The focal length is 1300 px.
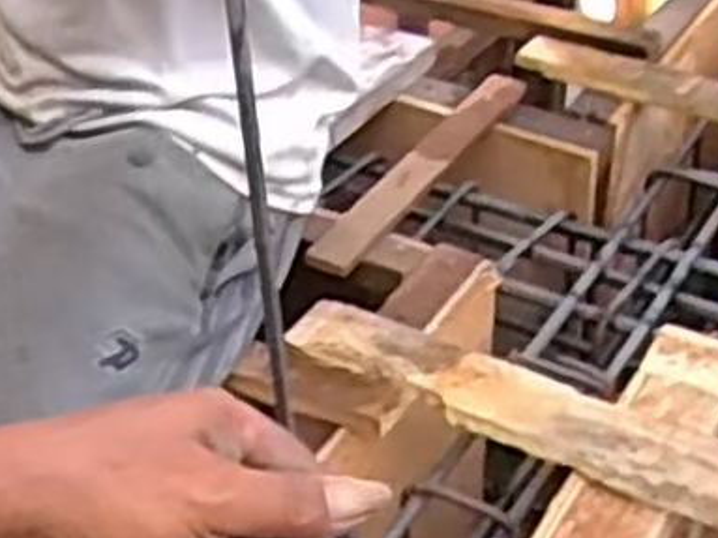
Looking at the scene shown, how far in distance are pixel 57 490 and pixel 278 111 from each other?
58.5 cm

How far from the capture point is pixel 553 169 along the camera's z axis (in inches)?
48.12

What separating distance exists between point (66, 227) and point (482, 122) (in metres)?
0.474

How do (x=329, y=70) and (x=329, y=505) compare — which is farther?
(x=329, y=70)

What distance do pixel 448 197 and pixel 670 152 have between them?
0.819ft

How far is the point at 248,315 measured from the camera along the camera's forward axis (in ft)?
3.141

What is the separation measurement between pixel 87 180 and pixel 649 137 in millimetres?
611

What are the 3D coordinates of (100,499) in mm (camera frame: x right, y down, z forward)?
(-82, 73, 414)

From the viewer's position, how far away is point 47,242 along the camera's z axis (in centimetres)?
88.9

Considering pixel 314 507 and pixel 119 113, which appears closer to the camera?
pixel 314 507

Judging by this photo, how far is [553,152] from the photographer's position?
47.96 inches

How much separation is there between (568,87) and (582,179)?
135mm

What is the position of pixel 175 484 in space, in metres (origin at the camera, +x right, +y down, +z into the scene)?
(-0.059, 0.070, 0.423)

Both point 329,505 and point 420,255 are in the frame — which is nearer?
point 329,505

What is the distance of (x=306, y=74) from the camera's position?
38.51 inches

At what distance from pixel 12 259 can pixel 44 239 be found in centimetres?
2.8

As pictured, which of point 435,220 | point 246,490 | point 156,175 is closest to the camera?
point 246,490

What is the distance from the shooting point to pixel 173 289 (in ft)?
2.955

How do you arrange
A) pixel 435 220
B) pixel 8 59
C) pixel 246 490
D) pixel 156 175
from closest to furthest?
pixel 246 490, pixel 156 175, pixel 8 59, pixel 435 220

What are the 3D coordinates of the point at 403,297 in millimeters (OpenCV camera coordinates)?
(36, 23, 1042)

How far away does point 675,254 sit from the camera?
113.9 cm

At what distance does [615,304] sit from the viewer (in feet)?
3.645

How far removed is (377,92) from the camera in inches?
49.87
